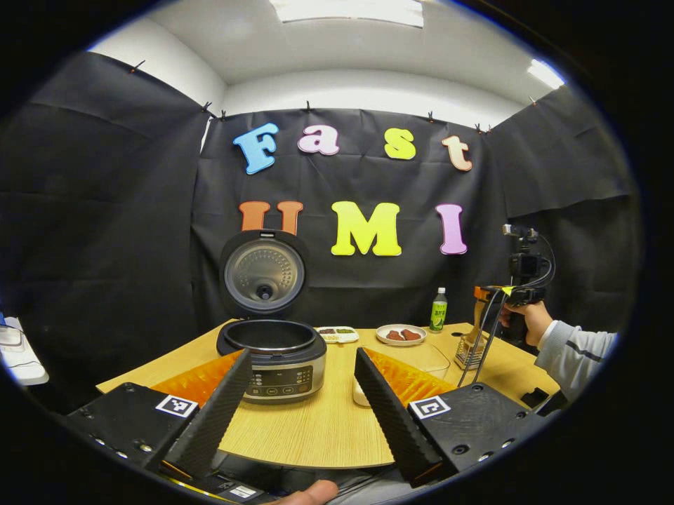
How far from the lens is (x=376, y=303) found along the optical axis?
991 millimetres

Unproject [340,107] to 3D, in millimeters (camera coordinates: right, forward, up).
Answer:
(53, 1193, 1091)

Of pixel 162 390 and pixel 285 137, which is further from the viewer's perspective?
pixel 285 137

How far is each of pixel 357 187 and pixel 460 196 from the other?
565 mm

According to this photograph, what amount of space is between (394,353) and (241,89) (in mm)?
2313

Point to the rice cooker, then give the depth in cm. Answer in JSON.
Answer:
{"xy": [275, 358], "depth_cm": 33.3}

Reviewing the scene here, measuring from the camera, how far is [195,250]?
96.4cm

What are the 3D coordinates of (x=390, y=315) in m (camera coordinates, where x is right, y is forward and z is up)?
(0.252, 0.984, -0.330)

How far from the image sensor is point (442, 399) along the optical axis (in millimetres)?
72

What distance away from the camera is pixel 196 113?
2.836ft

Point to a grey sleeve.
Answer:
(575, 351)

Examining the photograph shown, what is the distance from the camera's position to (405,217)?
3.456 ft

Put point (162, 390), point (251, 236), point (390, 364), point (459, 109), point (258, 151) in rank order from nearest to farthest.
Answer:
1. point (162, 390)
2. point (390, 364)
3. point (251, 236)
4. point (258, 151)
5. point (459, 109)

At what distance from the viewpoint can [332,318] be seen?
38.56 inches

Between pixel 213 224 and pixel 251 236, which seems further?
pixel 213 224

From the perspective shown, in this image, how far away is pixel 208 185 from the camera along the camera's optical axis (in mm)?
983

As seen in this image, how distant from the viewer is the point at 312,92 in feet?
4.26

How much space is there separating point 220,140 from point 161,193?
0.51 meters

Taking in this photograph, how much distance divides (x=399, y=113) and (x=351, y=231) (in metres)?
0.95
